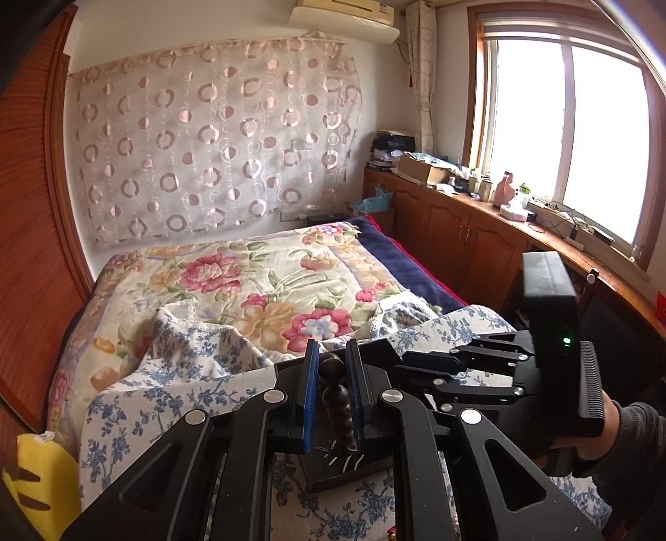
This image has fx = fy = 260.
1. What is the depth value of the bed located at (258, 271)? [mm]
1022 mm
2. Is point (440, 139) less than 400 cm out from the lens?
yes
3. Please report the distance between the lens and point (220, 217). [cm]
179.3 cm
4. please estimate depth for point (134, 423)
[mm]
201 mm
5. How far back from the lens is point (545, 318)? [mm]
97 mm
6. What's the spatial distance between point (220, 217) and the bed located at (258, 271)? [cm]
105.8 cm
